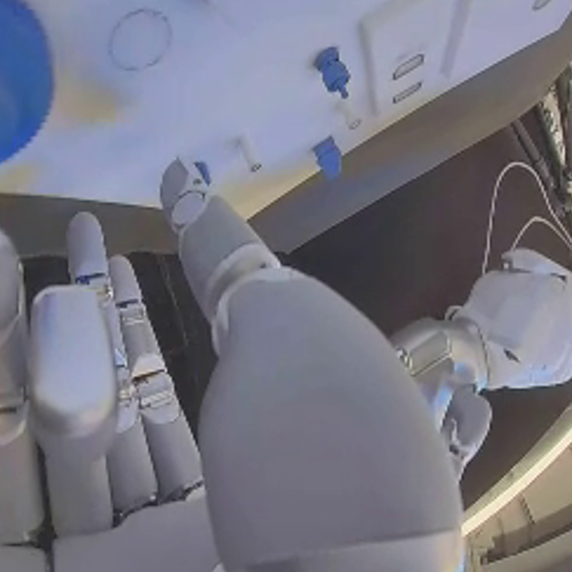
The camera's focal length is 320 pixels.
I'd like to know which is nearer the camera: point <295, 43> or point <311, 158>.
point <295, 43>
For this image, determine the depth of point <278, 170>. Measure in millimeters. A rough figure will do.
281 mm
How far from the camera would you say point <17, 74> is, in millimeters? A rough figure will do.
58 mm
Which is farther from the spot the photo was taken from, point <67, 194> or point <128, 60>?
point <67, 194>
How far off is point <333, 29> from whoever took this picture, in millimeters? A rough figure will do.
139 mm
